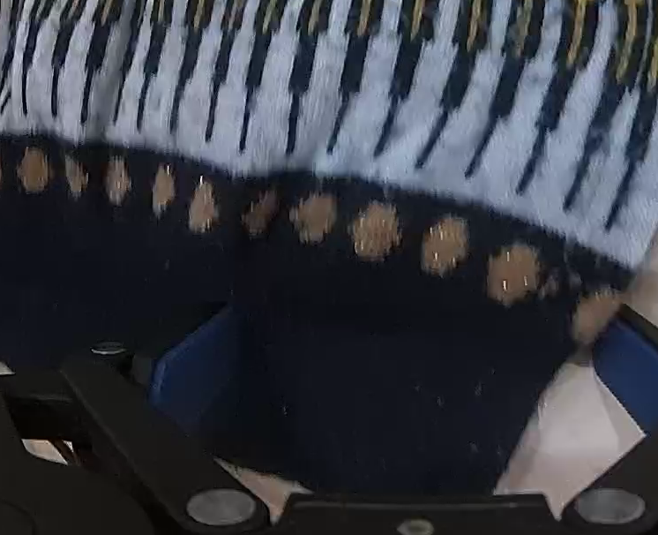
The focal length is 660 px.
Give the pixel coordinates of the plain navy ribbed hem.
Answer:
(77,282)

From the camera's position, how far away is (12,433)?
0.076 meters

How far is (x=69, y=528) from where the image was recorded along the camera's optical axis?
0.058 m

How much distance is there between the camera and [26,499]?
61 millimetres

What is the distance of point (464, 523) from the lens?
0.059m

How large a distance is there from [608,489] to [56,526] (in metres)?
0.055

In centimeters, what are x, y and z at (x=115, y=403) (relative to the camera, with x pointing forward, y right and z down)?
(8.4, -2.9, 1.9)

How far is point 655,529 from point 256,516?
3.9cm

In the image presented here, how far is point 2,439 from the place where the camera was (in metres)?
0.075

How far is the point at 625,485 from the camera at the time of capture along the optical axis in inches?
2.39

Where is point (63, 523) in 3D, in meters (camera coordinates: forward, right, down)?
(0.058, -0.027, 0.026)

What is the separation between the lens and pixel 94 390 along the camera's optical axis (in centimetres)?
8.6

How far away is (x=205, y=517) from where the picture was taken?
6.2 centimetres
